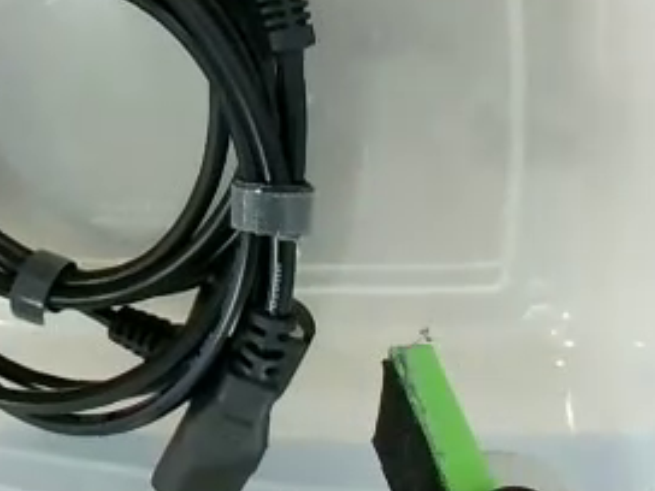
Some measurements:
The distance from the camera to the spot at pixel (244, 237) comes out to 8.2 in.
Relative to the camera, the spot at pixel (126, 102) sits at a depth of 10.6 in.
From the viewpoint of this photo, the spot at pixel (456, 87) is 9.9 in away.
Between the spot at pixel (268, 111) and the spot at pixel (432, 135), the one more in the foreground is the spot at pixel (268, 111).
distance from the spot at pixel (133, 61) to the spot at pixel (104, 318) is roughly 3.3 in
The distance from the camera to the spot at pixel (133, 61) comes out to 10.3 in.
